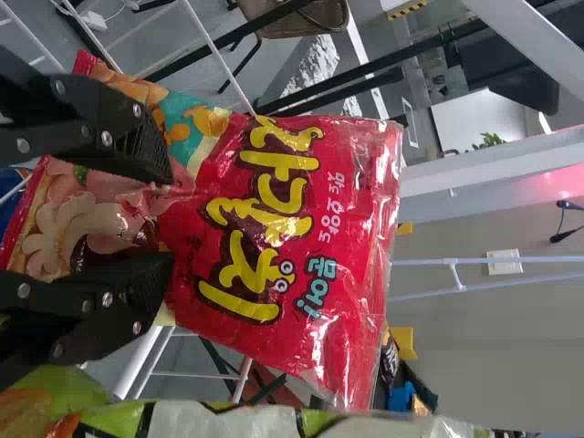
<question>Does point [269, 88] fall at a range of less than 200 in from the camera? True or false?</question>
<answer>true</answer>
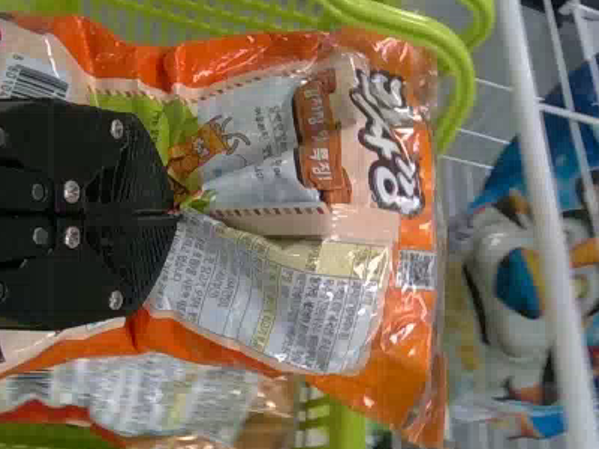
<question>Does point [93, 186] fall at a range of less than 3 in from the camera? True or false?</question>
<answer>false</answer>
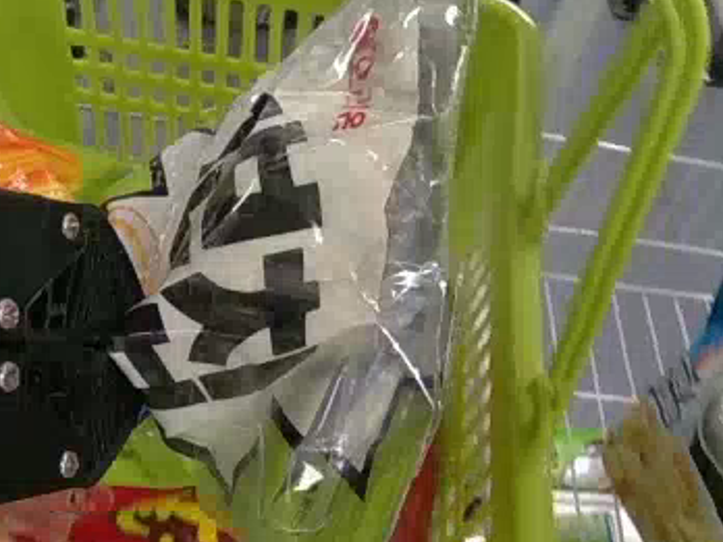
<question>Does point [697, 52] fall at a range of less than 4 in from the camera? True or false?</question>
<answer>false</answer>
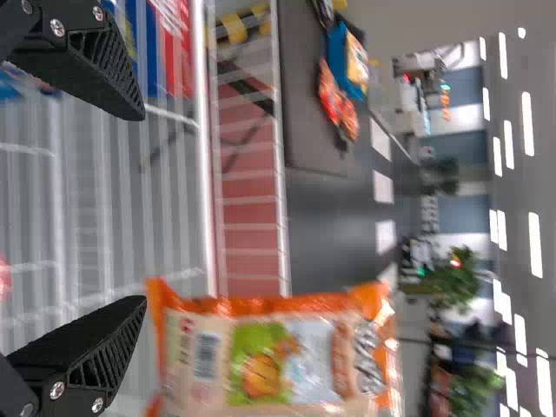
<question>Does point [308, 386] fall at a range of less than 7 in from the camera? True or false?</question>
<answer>false</answer>
